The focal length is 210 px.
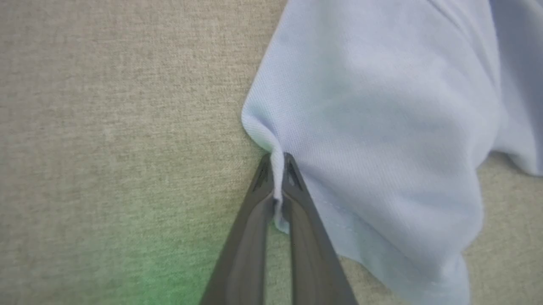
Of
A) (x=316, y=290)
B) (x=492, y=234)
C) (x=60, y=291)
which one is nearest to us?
(x=316, y=290)

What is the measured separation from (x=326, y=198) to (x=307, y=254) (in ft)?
0.133

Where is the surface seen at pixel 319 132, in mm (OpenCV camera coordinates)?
(24, -6, 101)

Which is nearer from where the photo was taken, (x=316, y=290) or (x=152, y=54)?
(x=316, y=290)

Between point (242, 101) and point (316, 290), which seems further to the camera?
point (242, 101)

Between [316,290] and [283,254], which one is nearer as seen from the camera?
[316,290]

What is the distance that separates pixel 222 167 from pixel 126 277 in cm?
5.7

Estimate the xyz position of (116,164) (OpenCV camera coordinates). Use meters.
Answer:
(-0.064, 0.008, 0.084)

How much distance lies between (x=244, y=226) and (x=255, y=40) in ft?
0.288

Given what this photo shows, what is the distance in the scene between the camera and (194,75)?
9.5 centimetres

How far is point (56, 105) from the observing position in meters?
0.085

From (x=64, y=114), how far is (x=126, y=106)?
26 millimetres

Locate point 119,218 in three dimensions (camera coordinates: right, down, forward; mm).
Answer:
(-61, 30, 81)

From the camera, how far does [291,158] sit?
9.6 centimetres

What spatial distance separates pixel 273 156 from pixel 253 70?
43mm

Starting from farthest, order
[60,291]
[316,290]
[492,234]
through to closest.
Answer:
[492,234] → [60,291] → [316,290]

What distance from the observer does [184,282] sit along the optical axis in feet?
0.265

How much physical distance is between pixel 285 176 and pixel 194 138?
0.043m

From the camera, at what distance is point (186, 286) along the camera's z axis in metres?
0.081

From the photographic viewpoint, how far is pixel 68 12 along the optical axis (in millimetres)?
95

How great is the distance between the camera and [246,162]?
0.299 ft

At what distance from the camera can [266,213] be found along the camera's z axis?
0.074 m

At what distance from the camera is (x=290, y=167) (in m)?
0.093
